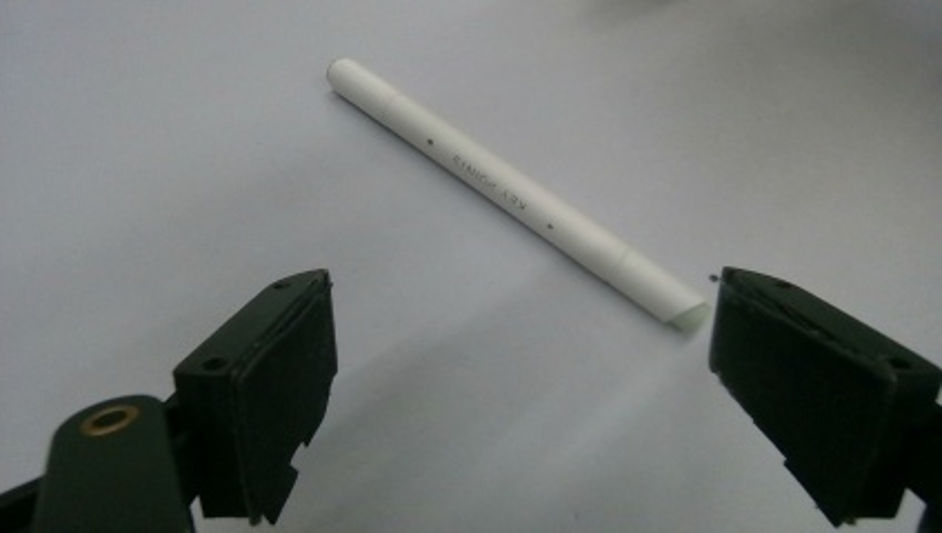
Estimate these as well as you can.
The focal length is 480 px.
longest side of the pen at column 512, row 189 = 6 inches
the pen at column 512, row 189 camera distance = 6 inches
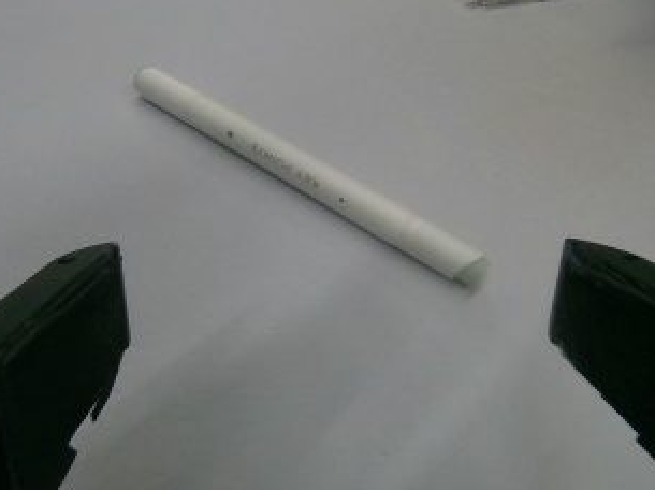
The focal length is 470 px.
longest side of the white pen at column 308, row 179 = 6 inches
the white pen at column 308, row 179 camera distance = 6 inches
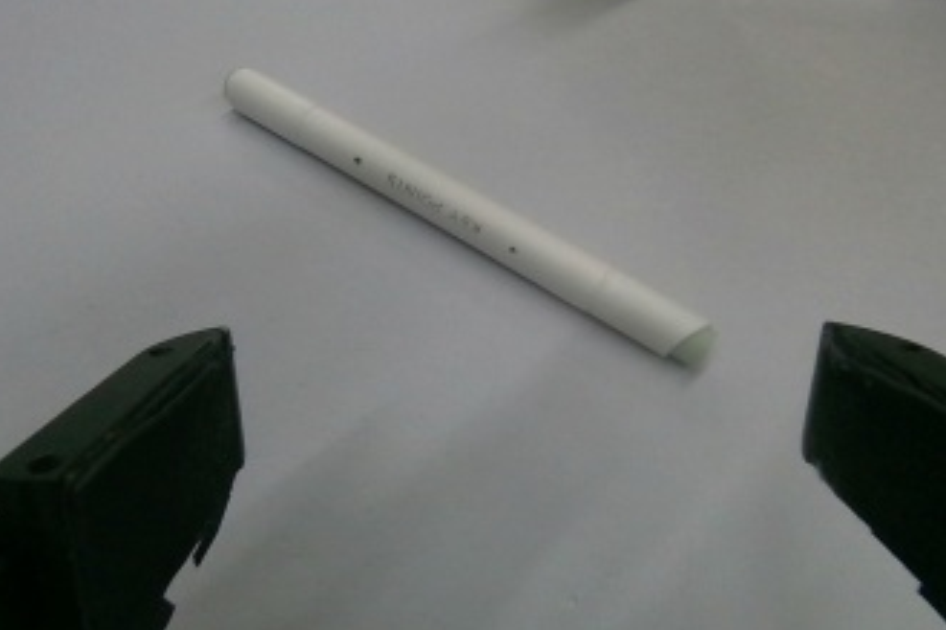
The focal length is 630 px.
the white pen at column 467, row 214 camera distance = 6 inches
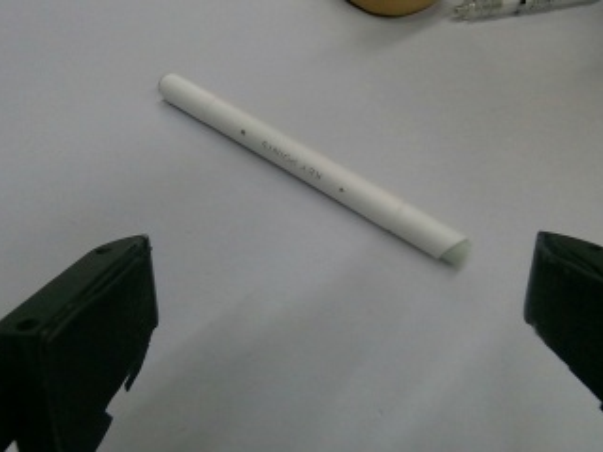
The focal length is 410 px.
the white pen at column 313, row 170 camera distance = 6 inches
